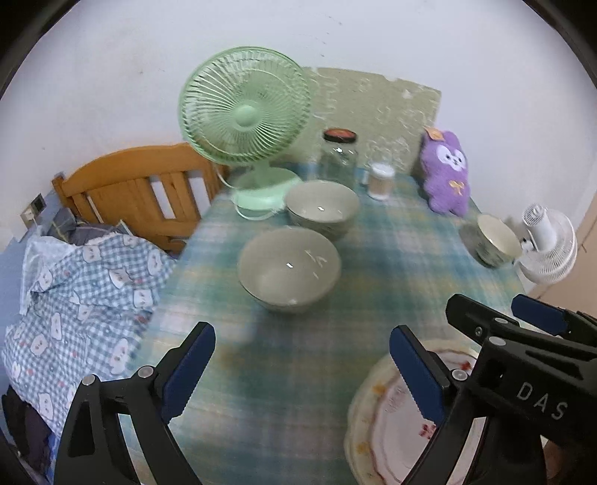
<question>The spot at pixel column 337, row 335 — depth?
1: 282 mm 2: 89 mm 3: 158 mm</question>
<answer>1</answer>
<question>The spot at pixel column 431, row 376 — depth?
1: 110 mm 2: 181 mm 3: 67 mm</question>
<answer>3</answer>
<question>The spot at pixel column 424, row 387 — depth?
1: 70 mm 2: 38 mm 3: 128 mm</question>
<answer>1</answer>
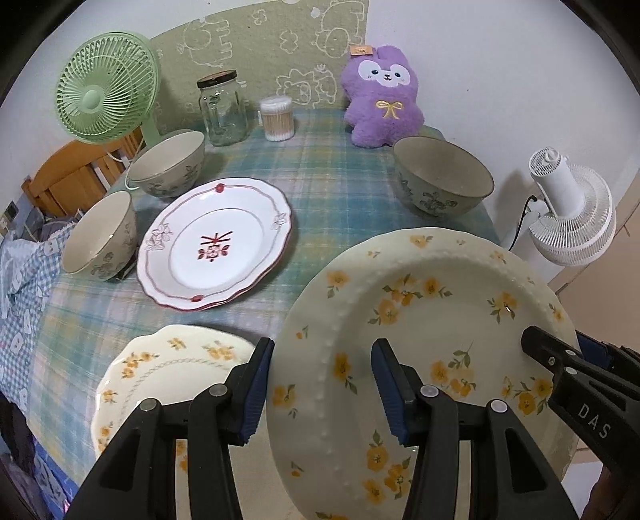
<question>The spot at pixel column 228, row 316 — depth?
1: 461 mm 2: 211 mm 3: 1010 mm 4: 2213 mm</question>
<answer>2</answer>
<question>The spot at pixel column 296, row 152 — depth?
1: 164 mm 2: 240 mm 3: 352 mm</question>
<answer>3</answer>
<question>The spot at pixel column 148, row 280 — depth?
1: 75 mm 2: 122 mm 3: 317 mm 4: 196 mm</question>
<answer>4</answer>
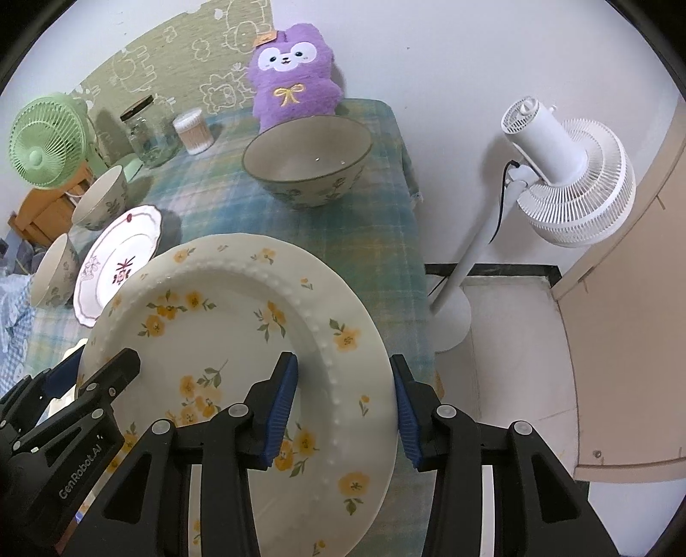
<question>The spot at pixel column 268, row 202 — depth?
1: 180 mm 2: 279 mm</question>
<answer>2</answer>
<question>The spot at pixel column 521, row 174 — depth?
1: 173 mm 2: 356 mm 3: 120 mm 4: 248 mm</question>
<answer>2</answer>
<question>The spot at pixel column 233, row 310 — depth?
1: 143 mm 2: 67 mm 3: 14 mm 4: 31 mm</question>
<answer>1</answer>
